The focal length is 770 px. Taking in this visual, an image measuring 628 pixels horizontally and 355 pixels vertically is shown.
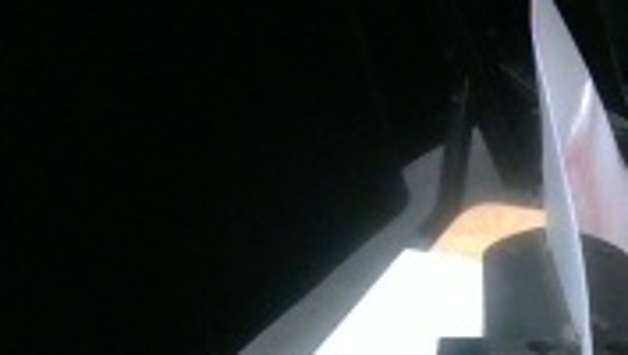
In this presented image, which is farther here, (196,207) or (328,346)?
(196,207)

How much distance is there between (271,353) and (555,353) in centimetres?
158.5

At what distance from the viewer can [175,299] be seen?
1.312 metres

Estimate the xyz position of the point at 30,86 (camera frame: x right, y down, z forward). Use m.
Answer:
(-0.365, -0.115, 1.133)

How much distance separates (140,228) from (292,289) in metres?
0.327

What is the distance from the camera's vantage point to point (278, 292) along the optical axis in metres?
1.439

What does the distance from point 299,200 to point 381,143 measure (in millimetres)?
217

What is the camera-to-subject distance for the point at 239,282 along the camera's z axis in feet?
4.535

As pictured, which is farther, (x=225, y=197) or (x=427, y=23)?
(x=427, y=23)

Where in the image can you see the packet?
[565,172]

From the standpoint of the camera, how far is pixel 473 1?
1.510 meters

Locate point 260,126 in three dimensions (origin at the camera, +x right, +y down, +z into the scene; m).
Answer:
(-0.083, -0.083, 1.357)

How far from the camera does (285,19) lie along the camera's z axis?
4.462 feet

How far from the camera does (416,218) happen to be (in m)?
1.737

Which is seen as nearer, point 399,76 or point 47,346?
point 47,346

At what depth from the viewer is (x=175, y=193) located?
1.280m

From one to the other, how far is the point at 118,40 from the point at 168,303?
16.28 inches

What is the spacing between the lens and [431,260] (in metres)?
0.558
